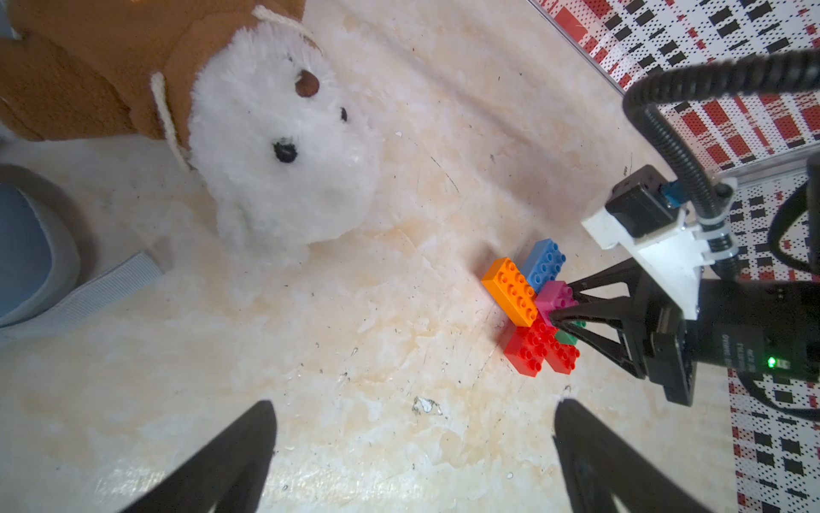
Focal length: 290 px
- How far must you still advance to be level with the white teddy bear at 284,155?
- 10.0 cm.
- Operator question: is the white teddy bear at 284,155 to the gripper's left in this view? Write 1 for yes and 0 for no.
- 1
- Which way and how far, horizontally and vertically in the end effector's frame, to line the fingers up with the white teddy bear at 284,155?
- 7.0 cm to the left, 6.2 cm up.
